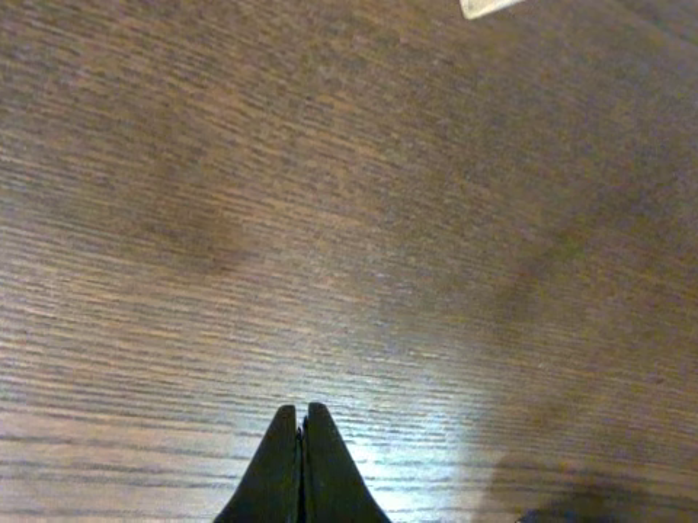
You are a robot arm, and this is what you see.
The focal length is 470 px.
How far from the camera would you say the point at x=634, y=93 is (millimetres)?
The camera is 147 millimetres from the point at x=634, y=93.
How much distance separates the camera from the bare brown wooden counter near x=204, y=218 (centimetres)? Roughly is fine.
I'd estimate 11 centimetres.
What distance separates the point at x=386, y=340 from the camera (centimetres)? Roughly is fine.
Close to 14 centimetres.
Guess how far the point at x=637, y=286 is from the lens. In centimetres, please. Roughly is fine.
16 centimetres from the camera.
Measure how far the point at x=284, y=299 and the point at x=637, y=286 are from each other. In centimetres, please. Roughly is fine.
Somewhere around 12 centimetres.
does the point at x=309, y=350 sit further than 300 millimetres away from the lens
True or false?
false
